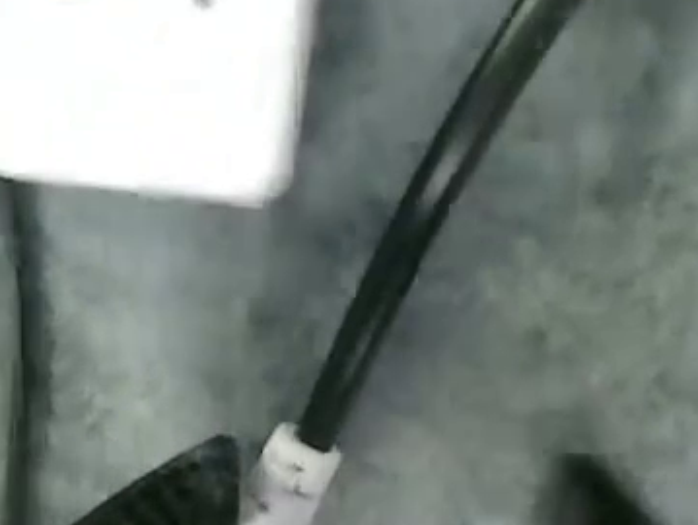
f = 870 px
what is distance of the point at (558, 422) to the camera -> 122 millimetres.
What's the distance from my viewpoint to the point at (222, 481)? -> 116 millimetres.
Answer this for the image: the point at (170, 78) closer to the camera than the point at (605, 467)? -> Yep.
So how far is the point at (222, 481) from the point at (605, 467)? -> 54 millimetres.
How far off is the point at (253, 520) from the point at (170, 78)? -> 63 millimetres.
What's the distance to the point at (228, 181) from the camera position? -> 90 millimetres.
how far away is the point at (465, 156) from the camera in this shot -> 105 millimetres.
